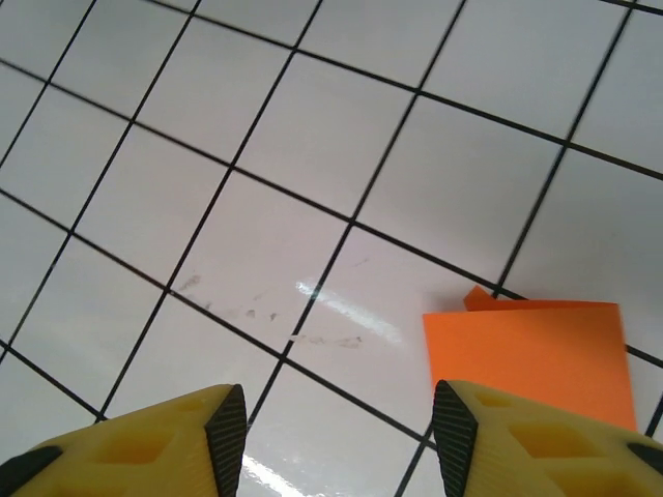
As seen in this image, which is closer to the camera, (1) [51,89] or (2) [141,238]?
(2) [141,238]

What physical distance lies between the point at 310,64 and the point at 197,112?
3.69 inches

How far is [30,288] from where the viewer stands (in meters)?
0.320

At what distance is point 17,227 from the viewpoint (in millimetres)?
333

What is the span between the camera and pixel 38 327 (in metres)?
0.312

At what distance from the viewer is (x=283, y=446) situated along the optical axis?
256 mm

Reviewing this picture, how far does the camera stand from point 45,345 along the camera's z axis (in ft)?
1.009

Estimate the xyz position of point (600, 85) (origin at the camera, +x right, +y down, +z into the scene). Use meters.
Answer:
(0.167, -0.104, 0.251)

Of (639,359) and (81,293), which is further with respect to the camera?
(81,293)

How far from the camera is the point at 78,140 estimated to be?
33.5cm

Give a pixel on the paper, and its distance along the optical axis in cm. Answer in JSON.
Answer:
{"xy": [530, 357], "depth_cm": 20.5}

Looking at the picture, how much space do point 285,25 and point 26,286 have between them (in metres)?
0.288

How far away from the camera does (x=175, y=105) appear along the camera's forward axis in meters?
0.319

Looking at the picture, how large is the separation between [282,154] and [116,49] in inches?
7.34

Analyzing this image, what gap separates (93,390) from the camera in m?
0.292

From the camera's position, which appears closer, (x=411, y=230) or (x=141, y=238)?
(x=411, y=230)

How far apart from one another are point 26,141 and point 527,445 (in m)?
0.425

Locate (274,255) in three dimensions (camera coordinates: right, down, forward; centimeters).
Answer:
(-3.9, 0.2, 28.0)
